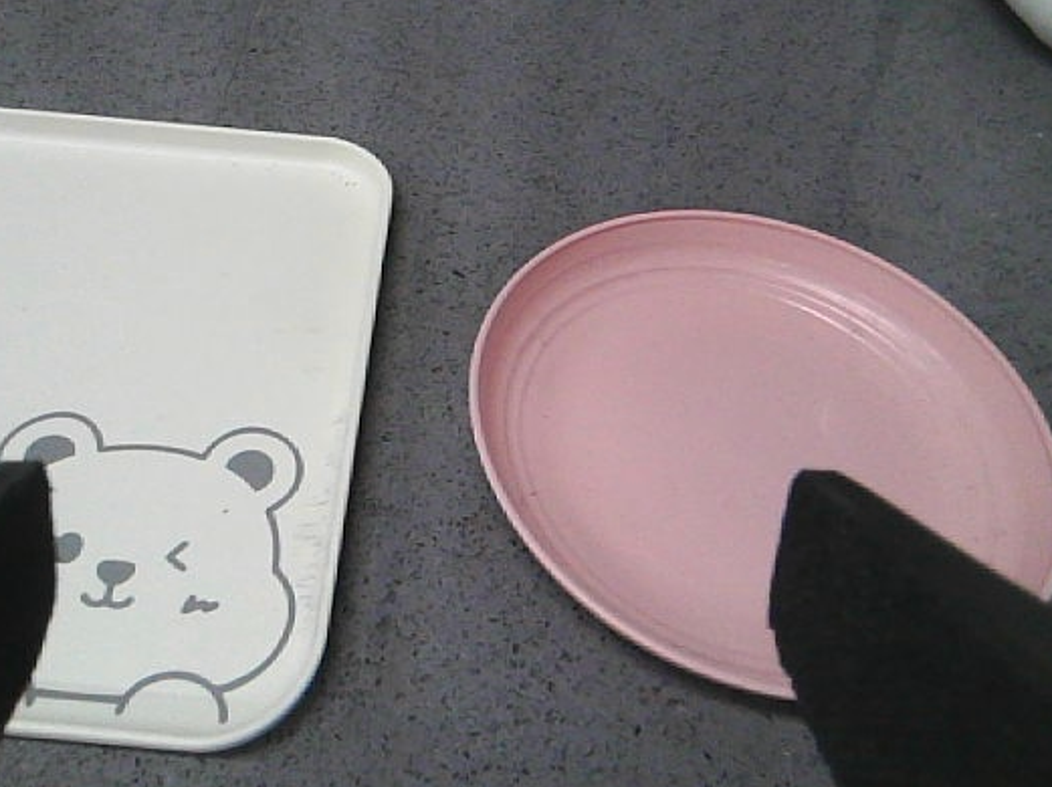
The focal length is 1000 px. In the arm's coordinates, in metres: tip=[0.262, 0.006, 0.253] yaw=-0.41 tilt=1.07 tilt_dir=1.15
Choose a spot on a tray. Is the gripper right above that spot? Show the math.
Tray: at (132, 305)
Where the gripper would land: below the image
Gap right in the image ≈ -0.107 m
Gap up in the image ≈ 0.197 m
Image right, in the arm's axes = (cos(yaw), sin(yaw)) = (cos(-0.41), sin(-0.41)) = (0.917, -0.399)
Image up, in the arm's axes = (-sin(yaw), cos(yaw)) = (0.399, 0.917)
Move = gap right · image right + gap up · image up = -0.107 · (0.917, -0.399) + 0.197 · (0.399, 0.917) = (-0.020, 0.223) m
Target = tip + move = (0.262, 0.006) + (-0.020, 0.223) = (0.242, 0.229) m
Distance to move = √((-0.020)² + 0.223²) = 0.224 m
Lined up (within 0.02 m)? 0.224 ≥ 0.02, so no
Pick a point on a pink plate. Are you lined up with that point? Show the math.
Pink plate: at (671, 362)
Where the gripper would land: below the image
Gap right in the image ≈ 0.102 m
Gap up in the image ≈ 0.172 m
Image right, in the arm's axes = (cos(yaw), sin(yaw)) = (cos(-0.41), sin(-0.41)) = (0.917, -0.399)
Image up, in the arm's axes = (-sin(yaw), cos(yaw)) = (0.399, 0.917)
Move = gap right · image right + gap up · image up = 0.102 · (0.917, -0.399) + 0.172 · (0.399, 0.917) = (0.162, 0.117) m
Target = tip + move = (0.262, 0.006) + (0.162, 0.117) = (0.424, 0.123) m
Distance to move = √(0.162² + 0.117²) = 0.200 m
Lined up (within 0.02 m)? 0.200 ≥ 0.02, so no
